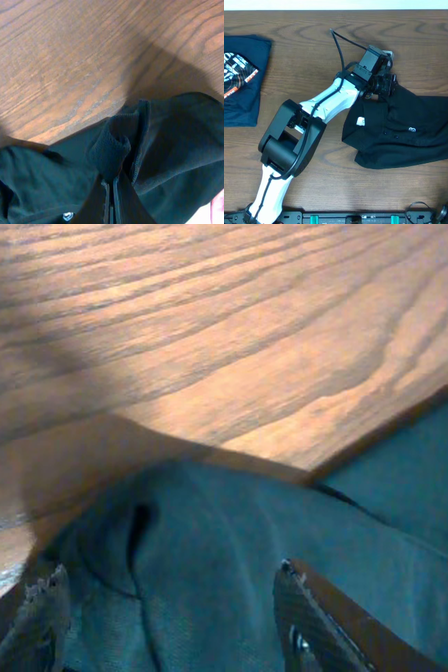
How far in the gripper's pointing direction does the black fabric located at (392,534) lie beyond the fingertips in metres? Return JSON. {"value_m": 0.08}
How far must the arm move sideways so the gripper is aligned with the black fabric located at (392,534) in metres? Return JSON. Positive means right. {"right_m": 0.09}
